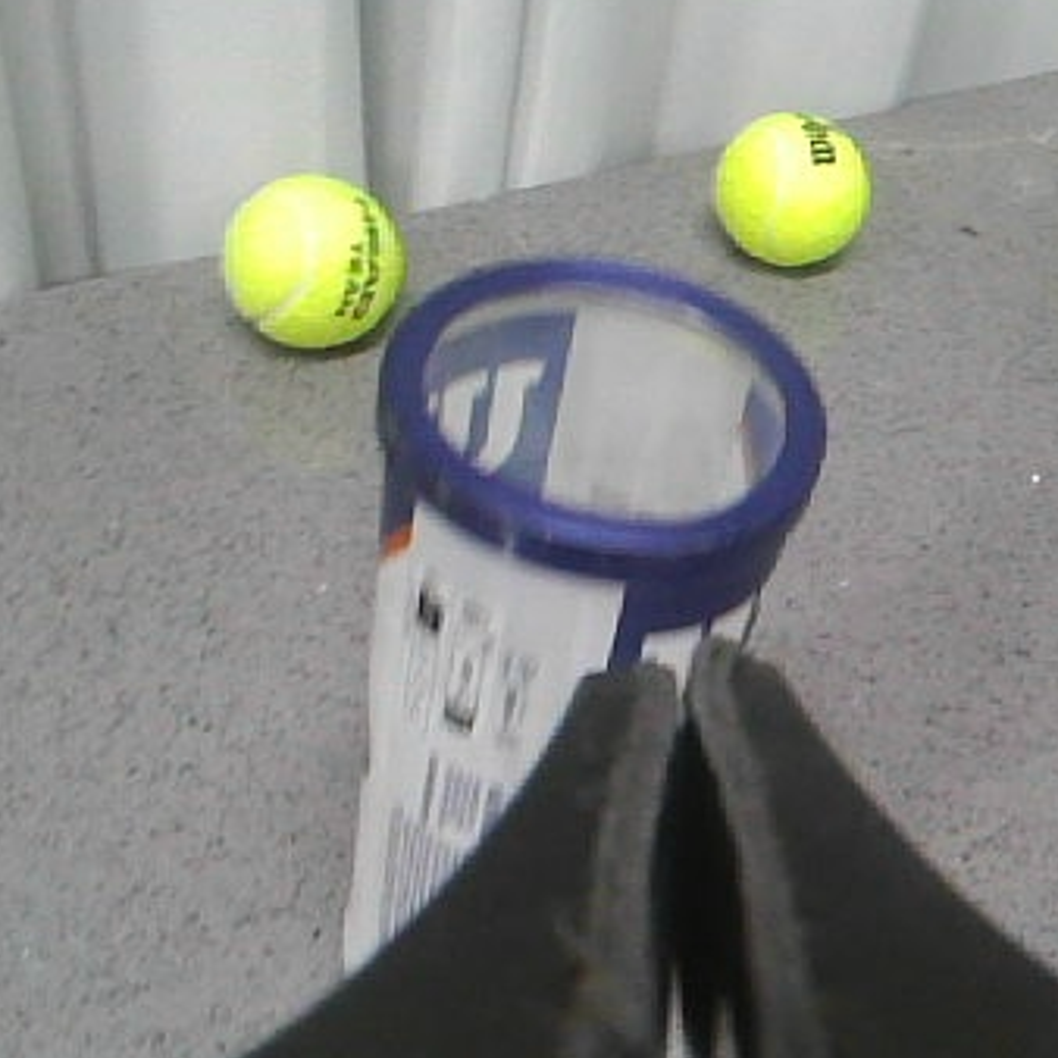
Question: Edge to edge, how wide is the Wilson tennis ball seen at [311, 248], in cm?
Answer: The real width of the Wilson tennis ball seen at [311, 248] is roughly 6.6cm.

Question: Need depth of the Wilson tennis ball seen at [311, 248] from the camera. Report lengths in cm.
Answer: The picture puts the Wilson tennis ball seen at [311, 248] at a depth of 55.8cm.

